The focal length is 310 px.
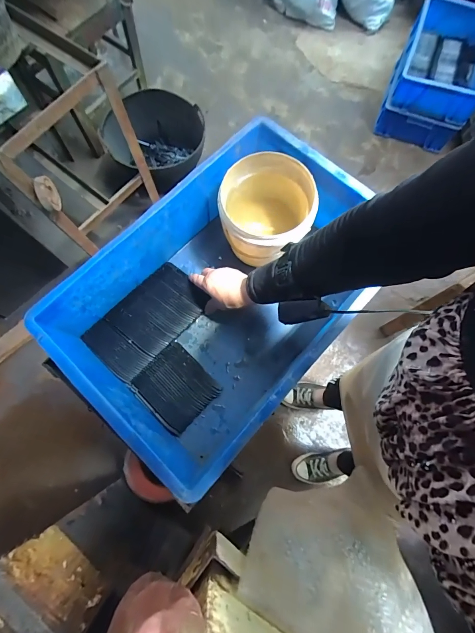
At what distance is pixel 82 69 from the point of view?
80.3 cm

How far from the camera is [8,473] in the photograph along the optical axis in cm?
100.7

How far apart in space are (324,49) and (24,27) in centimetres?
154.8

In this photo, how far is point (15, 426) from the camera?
42.25 inches

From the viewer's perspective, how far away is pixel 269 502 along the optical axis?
56.0 centimetres

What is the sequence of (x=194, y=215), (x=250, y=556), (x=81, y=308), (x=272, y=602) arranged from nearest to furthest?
(x=272, y=602), (x=250, y=556), (x=81, y=308), (x=194, y=215)

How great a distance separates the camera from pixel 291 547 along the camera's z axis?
46.1 cm

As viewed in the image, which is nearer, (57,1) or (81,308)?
(81,308)

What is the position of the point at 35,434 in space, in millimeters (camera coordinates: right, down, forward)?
(-709, 416, 1094)

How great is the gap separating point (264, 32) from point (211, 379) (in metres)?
2.066

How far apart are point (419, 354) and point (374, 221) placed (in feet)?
0.456

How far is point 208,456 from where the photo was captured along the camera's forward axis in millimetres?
527

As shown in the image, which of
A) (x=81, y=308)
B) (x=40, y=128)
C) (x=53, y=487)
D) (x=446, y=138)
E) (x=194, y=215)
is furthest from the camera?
(x=446, y=138)

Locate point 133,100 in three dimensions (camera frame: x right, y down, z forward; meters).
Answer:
(-0.434, -0.906, 1.305)

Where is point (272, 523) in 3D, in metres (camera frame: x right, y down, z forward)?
(0.056, 0.332, 0.500)

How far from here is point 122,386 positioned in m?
0.536

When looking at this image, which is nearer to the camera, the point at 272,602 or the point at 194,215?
the point at 272,602

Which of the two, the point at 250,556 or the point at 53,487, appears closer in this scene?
the point at 250,556

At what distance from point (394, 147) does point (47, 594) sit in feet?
6.351

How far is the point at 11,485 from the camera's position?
3.265 feet

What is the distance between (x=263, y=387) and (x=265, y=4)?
216.3cm

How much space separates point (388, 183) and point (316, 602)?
1.575 m

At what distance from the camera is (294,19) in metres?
1.681
